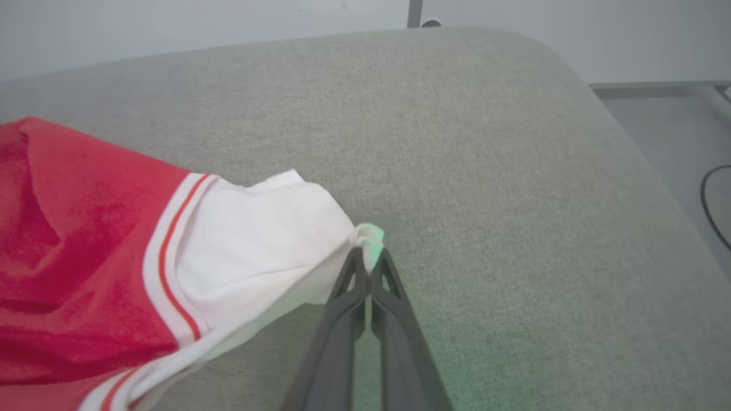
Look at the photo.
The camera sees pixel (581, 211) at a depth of 18 centimetres.
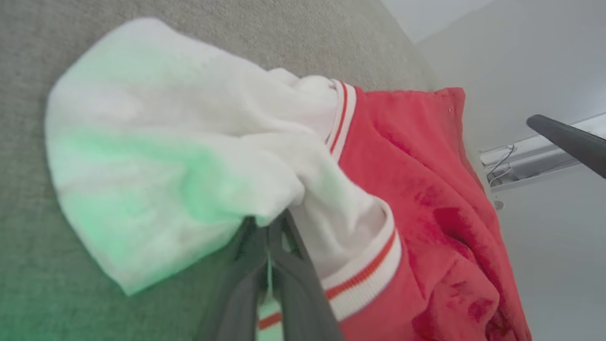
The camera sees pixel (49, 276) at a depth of 6 centimetres.
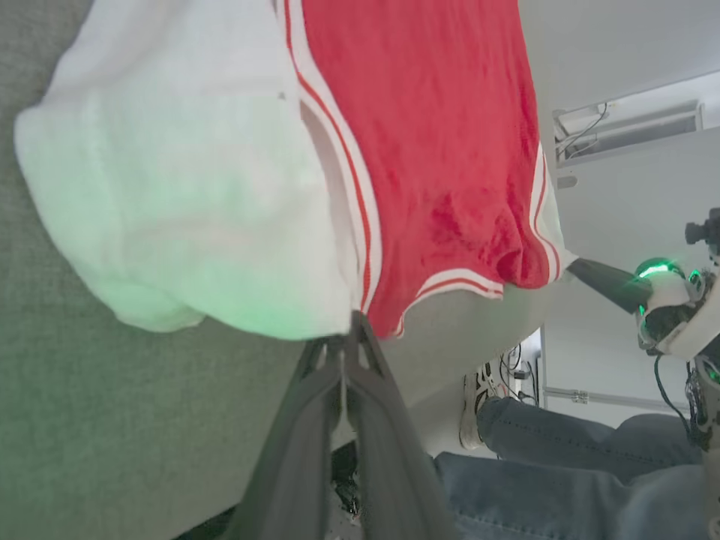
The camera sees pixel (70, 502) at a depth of 10 centimetres.
